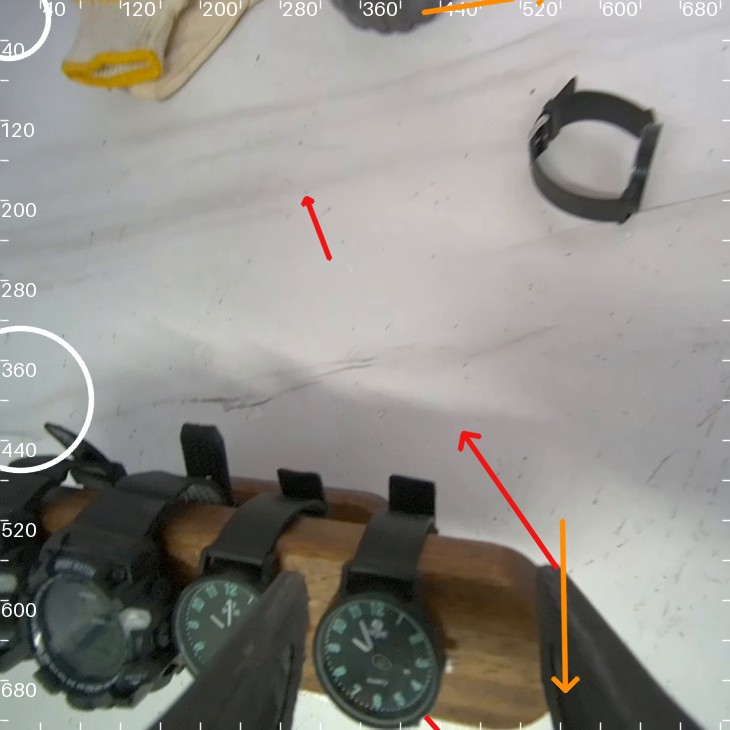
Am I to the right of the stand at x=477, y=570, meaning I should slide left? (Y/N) N
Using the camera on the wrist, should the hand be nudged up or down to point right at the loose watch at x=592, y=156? Up from the camera's view.
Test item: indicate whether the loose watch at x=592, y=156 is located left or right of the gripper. Right, judging by the image.
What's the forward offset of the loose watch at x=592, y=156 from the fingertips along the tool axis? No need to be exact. About 0.20 m.
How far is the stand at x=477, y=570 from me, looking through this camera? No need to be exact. I'd say 0.13 m.
